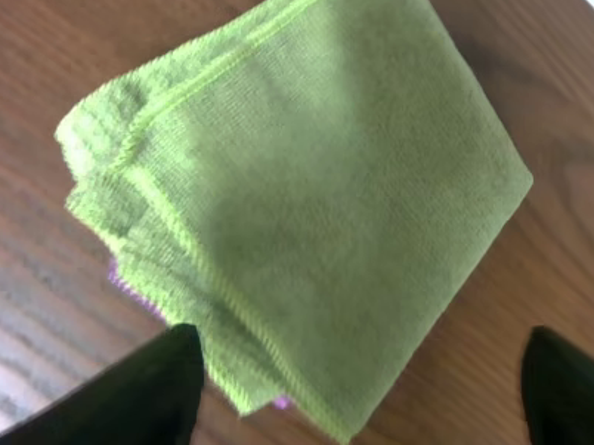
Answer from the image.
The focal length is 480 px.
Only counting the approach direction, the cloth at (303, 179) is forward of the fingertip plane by 8 centimetres.
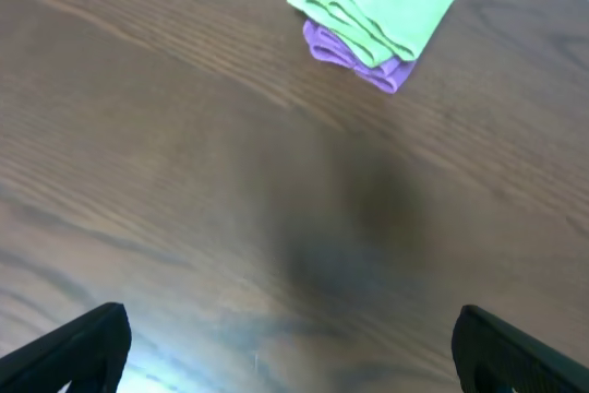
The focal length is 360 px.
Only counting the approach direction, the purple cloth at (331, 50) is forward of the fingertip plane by 33 centimetres.
